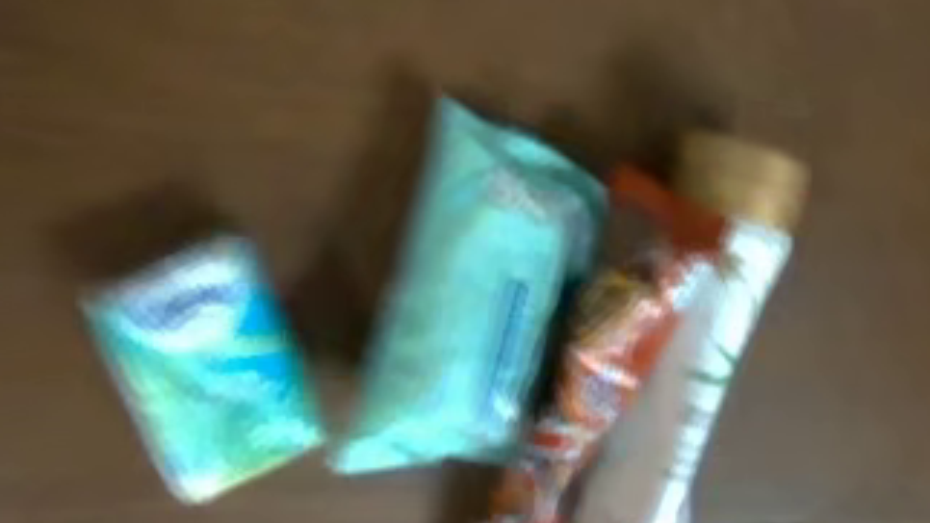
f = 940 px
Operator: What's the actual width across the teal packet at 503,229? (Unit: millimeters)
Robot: My estimate is 56 millimeters.
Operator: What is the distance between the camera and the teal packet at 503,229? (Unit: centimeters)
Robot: Maybe 31.9 centimeters.
